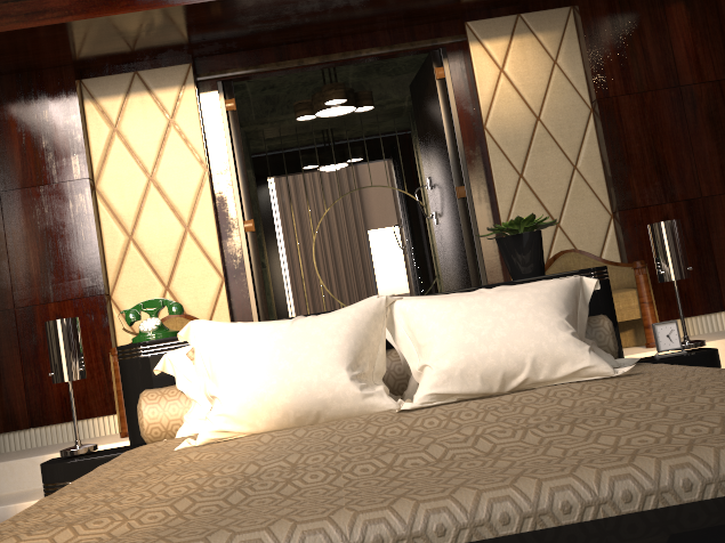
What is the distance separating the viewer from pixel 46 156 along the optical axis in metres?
5.23

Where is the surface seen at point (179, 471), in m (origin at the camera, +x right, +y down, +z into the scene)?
(-0.33, 0.36, 1.84)

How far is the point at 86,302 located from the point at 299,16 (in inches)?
71.7

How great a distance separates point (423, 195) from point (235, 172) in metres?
2.14

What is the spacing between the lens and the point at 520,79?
214 inches

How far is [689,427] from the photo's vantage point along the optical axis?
1.36 metres

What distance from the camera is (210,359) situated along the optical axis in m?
2.45

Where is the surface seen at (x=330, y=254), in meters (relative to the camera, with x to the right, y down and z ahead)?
(-0.23, -0.12, 7.27)

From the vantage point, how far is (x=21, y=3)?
462 centimetres

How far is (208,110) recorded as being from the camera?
18.1 feet

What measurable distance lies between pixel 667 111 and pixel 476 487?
4.53 metres

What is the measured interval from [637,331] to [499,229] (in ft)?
7.18

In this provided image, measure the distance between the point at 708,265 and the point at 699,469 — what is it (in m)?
4.36

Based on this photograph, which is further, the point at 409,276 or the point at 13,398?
the point at 409,276

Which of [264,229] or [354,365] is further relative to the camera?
[264,229]

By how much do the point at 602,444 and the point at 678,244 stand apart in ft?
5.90

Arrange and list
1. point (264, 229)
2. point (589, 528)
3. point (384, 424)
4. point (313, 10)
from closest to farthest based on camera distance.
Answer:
point (589, 528) < point (384, 424) < point (313, 10) < point (264, 229)

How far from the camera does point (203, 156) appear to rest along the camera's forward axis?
535 centimetres

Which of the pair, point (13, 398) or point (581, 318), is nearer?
point (581, 318)

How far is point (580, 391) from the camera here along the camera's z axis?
6.86 feet

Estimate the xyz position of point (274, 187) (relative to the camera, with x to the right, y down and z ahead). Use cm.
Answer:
(-63, -61, 728)

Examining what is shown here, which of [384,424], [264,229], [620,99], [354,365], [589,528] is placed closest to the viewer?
[589,528]

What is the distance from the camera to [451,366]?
2.34 m
